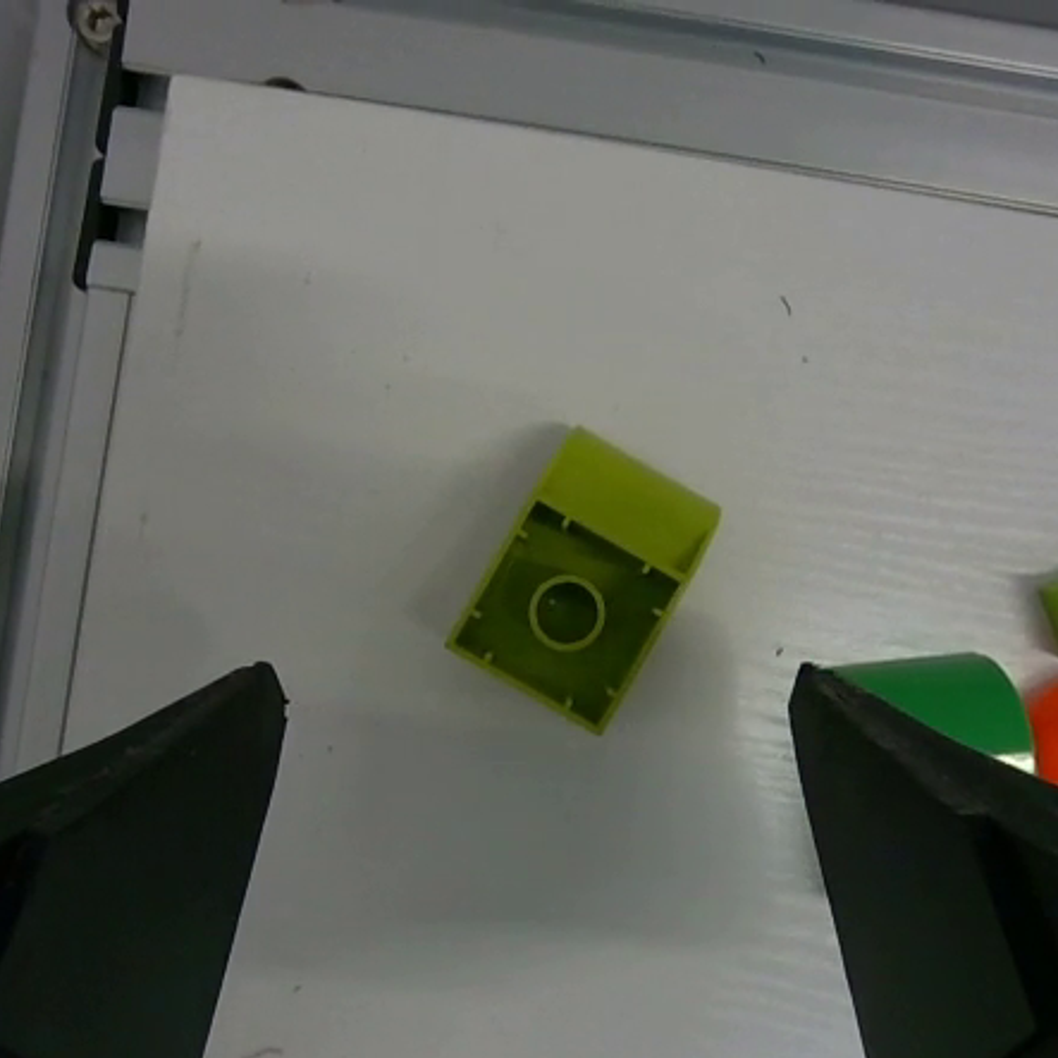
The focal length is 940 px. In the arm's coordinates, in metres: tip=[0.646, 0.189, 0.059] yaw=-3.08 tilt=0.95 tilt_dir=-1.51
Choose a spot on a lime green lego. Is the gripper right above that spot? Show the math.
Lime green lego: pixel (574, 603)
Going straight down, the gripper lands at: (536, 687)
Error right in the image ≈ 0.007 m
Error up in the image ≈ 0.015 m
Image right, in the arm's axes = (cos(yaw), sin(yaw)) = (cos(-3.08), sin(-3.08)) = (-0.998, -0.062)
Image up, in the arm's axes = (-sin(yaw), cos(yaw)) = (0.062, -0.998)
Move = error right × image right + error up × image up = 0.007 × (-0.998, -0.062) + 0.015 × (0.062, -0.998) = (-0.006, -0.015) m
Goal = tip + move = (0.646, 0.189) + (-0.006, -0.015) = (0.640, 0.174) m
Distance to move = √((-0.006)² + (-0.015)²) = 0.016 m
Lined up (within 0.02 m)? 0.016 < 0.02, so yes
